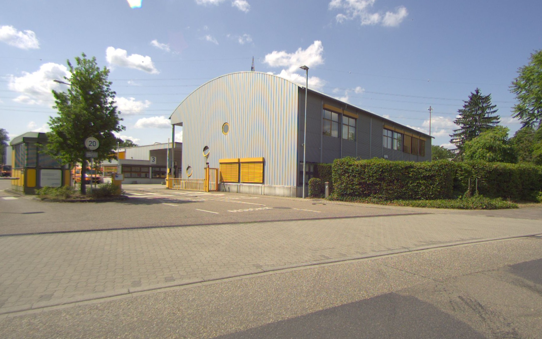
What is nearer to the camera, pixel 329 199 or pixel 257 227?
pixel 257 227

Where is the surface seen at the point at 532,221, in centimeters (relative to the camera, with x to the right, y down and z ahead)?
(973, 185, 1111)

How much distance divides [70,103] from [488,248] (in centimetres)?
1646

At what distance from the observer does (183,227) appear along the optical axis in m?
8.32

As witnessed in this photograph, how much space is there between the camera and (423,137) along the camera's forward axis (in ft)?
133

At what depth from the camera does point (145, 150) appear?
4475 cm

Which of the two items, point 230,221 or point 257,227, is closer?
point 257,227

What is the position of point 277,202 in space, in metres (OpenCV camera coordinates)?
(0.36, 1.64, 15.58)

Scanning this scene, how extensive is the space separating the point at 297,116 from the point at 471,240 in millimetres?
14642

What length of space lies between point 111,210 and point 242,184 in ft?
43.1

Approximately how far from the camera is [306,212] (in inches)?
461

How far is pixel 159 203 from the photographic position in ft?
44.5

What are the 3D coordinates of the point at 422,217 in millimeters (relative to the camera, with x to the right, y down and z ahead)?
(5648, 1726, 11171)

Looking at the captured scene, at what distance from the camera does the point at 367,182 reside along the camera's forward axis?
17636 millimetres

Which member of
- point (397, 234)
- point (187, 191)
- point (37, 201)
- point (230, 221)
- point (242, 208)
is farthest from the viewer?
point (187, 191)

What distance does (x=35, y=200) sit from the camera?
13810mm

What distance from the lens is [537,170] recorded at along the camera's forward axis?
19.9 m

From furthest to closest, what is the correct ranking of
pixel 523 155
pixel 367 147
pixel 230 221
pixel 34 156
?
1. pixel 523 155
2. pixel 367 147
3. pixel 34 156
4. pixel 230 221

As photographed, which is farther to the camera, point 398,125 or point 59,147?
point 398,125

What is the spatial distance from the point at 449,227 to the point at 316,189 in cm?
1094

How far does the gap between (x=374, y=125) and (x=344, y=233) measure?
2405 cm

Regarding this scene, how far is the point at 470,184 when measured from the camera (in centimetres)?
1810

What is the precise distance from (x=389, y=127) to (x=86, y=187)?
27846mm
